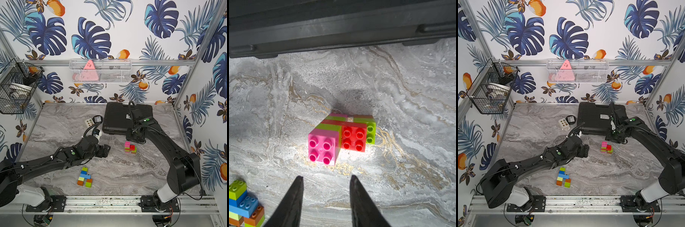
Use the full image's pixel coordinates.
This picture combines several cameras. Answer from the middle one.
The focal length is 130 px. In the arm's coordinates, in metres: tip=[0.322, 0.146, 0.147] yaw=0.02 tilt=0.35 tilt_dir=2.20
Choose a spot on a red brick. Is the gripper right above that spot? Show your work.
Red brick: pixel (353, 138)
Spot straight below the gripper: (336, 154)
Gap right in the image ≈ 0.017 m
Gap up in the image ≈ 0.005 m
Image right, in the arm's axes = (cos(yaw), sin(yaw)) = (cos(0.02), sin(0.02)) = (1.000, 0.020)
Image up, in the arm's axes = (-sin(yaw), cos(yaw)) = (-0.020, 1.000)
Move = gap right · image right + gap up · image up = 0.017 · (1.000, 0.020) + 0.005 · (-0.020, 1.000) = (0.017, 0.005) m
New position = tip + move = (0.322, 0.146) + (0.017, 0.005) = (0.339, 0.151) m
Distance to move = √(0.017² + 0.005²) = 0.018 m
Lined up (within 0.02 m)? 0.018 < 0.02, so yes
